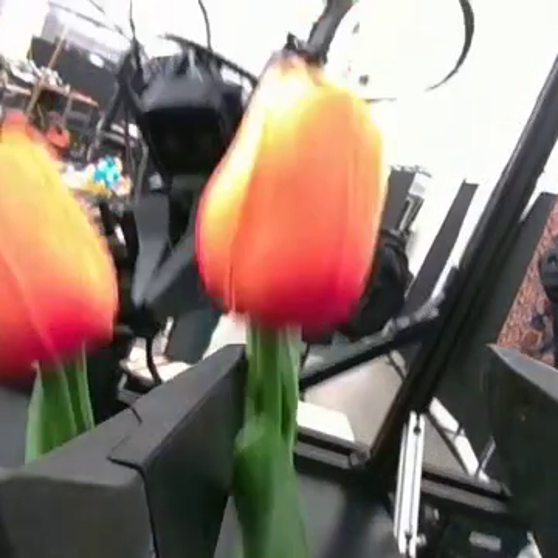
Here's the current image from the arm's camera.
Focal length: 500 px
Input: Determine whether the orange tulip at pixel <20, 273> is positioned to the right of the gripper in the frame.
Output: no
